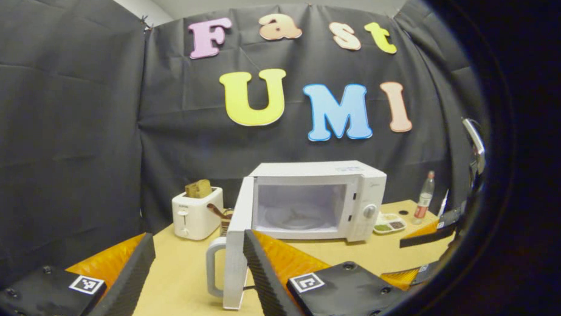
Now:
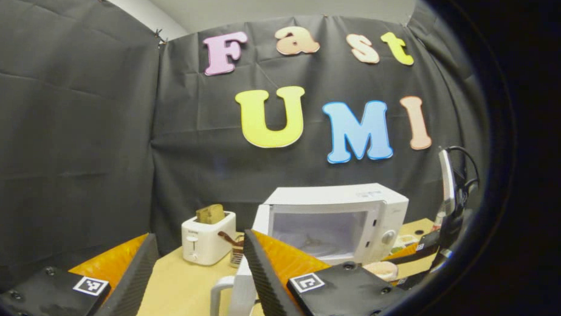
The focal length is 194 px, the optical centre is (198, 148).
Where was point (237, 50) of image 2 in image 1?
[222, 35]
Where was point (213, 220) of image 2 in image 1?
[201, 195]
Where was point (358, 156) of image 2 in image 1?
[338, 135]
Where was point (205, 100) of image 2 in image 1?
[190, 81]
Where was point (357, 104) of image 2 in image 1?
[336, 87]
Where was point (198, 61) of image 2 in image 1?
[183, 45]
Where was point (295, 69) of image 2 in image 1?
[277, 53]
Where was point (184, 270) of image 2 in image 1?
[176, 245]
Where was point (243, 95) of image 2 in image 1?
[227, 76]
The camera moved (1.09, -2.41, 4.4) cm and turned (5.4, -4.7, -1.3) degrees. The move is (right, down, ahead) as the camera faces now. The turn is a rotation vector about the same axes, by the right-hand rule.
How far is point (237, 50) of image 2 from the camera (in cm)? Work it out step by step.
In image 1: (222, 35)
Lens distortion: too large to triangulate
Depth ≈ 100.1 cm
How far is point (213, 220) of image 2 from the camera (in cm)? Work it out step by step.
In image 1: (201, 195)
Lens distortion: too large to triangulate
Depth ≈ 61.9 cm
